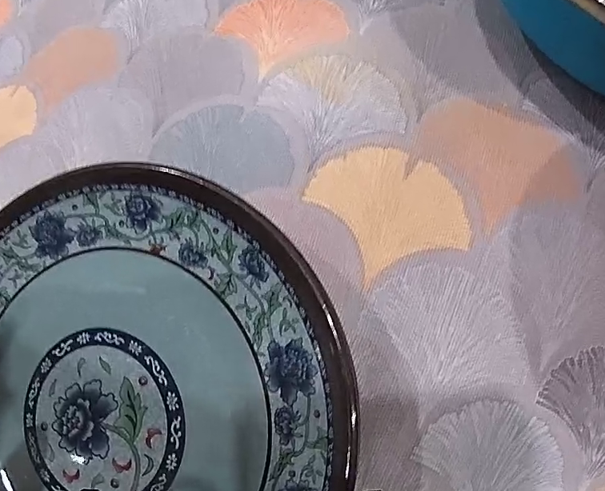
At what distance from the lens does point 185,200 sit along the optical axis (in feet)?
0.468

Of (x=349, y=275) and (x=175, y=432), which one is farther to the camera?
(x=349, y=275)

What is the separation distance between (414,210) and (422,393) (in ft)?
0.191

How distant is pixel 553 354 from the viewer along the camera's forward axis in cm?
14.1

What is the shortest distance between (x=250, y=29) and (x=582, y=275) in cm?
15.3

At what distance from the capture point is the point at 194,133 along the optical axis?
181 millimetres

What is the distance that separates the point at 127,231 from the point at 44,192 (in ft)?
0.114

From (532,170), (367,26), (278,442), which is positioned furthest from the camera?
(367,26)

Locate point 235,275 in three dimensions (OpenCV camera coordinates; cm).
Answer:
(-1.9, 0.8, 13.8)

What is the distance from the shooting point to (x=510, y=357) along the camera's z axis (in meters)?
0.143

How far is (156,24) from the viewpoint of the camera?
0.201 meters

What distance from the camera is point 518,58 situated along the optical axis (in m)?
0.170

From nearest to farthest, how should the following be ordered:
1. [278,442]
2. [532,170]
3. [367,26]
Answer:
[278,442]
[532,170]
[367,26]

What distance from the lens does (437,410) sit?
142 millimetres

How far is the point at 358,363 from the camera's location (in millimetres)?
151

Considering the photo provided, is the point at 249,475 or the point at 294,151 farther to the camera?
the point at 294,151

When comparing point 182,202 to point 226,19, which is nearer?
point 182,202

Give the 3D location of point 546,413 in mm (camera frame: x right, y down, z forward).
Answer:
(79, 47, 137)

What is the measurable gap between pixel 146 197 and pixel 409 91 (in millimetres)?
99

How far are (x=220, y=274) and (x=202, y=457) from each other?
54 millimetres

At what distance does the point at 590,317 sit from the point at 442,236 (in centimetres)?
5.6

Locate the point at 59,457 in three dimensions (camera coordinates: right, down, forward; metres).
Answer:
(-0.081, 0.069, 0.140)

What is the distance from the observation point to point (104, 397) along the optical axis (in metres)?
0.142
